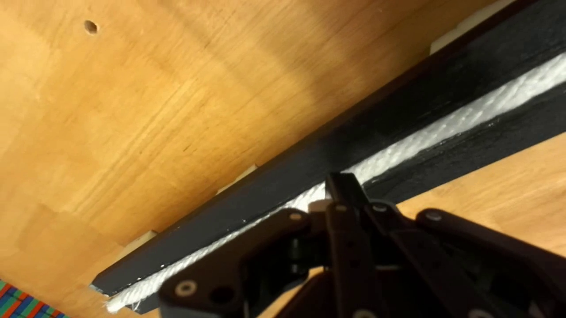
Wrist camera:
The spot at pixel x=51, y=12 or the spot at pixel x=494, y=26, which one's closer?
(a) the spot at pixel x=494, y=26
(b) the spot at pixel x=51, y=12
(a)
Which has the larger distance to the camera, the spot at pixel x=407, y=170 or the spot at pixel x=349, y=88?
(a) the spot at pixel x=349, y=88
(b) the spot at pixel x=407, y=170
(a)
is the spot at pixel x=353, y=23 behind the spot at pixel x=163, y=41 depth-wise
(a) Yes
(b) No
(b)
